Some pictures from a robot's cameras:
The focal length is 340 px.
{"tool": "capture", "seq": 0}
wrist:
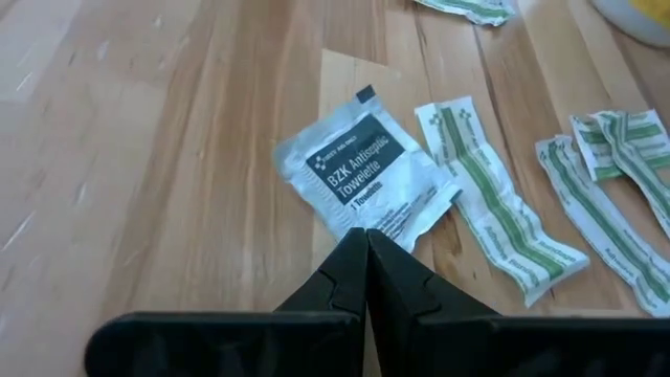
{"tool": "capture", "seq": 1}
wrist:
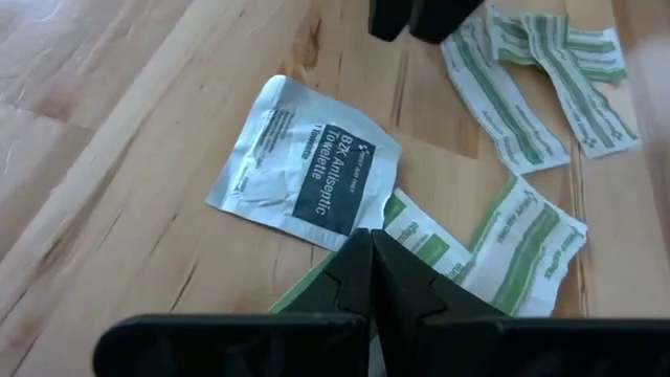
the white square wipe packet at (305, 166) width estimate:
0.054 m
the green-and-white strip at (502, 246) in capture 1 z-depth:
0.119 m
